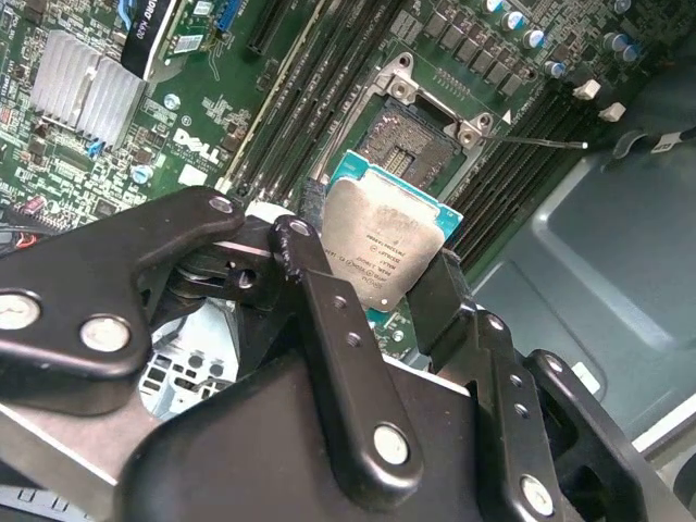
1. I need to know which of the spot at x=557, y=164 and the spot at x=125, y=60 is farther from the camera.
The spot at x=557, y=164.
2. hey which is further back, the spot at x=220, y=202 or the spot at x=386, y=194
The spot at x=386, y=194.
3. The spot at x=149, y=145 is it farther from camera than the spot at x=543, y=378?
Yes.
4. Depth estimate for the spot at x=47, y=325, please. Give it in cm.
5.7 cm.
5. How far from the spot at x=386, y=194 is the spot at x=125, y=60? Give it in cm.
11.2 cm.
